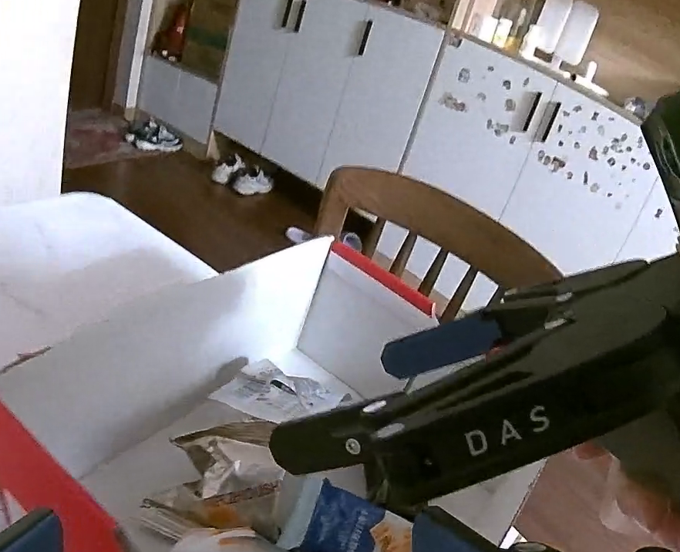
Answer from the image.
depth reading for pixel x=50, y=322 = 41.7 cm
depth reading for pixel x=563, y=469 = 169.8 cm
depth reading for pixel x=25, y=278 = 45.0 cm
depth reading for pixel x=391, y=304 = 41.7 cm
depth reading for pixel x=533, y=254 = 80.6 cm
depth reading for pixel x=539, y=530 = 145.6 cm
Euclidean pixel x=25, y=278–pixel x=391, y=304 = 30.9 cm
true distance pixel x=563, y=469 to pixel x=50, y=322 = 169.8 cm
